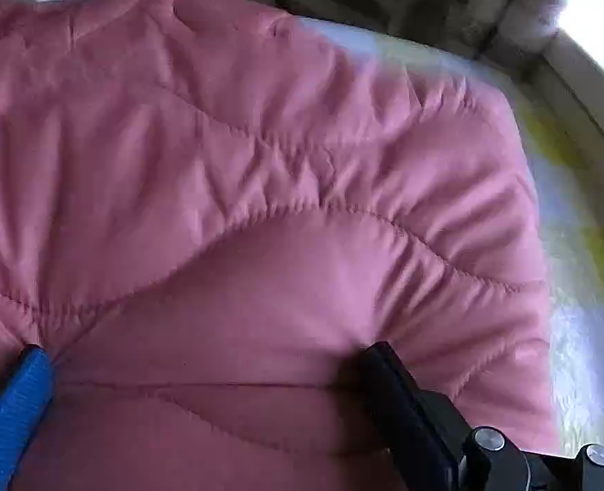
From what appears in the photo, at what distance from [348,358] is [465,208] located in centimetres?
6.2

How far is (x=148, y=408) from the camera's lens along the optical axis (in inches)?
3.58

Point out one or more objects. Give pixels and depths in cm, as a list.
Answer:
- jacket [134,197]: 10.9 cm

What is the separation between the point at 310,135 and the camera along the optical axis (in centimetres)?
13.0

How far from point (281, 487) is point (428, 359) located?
49mm

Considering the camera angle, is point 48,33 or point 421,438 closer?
point 421,438

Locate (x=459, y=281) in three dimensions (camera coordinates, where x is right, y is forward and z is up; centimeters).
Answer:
(4.5, 11.5, -1.0)

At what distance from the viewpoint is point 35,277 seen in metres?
0.097

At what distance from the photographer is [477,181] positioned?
0.138 meters

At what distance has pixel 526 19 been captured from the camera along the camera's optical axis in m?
0.301

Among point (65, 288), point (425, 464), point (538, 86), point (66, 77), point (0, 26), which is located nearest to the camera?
point (425, 464)

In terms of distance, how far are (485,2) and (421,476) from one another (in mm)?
381

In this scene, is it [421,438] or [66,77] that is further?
[66,77]

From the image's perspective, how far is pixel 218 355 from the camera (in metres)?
0.095

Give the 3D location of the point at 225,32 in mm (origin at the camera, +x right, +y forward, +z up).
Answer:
(-30, 168, 93)

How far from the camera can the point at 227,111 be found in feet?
0.425

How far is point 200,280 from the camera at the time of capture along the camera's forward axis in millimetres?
101

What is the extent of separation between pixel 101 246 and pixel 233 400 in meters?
0.052
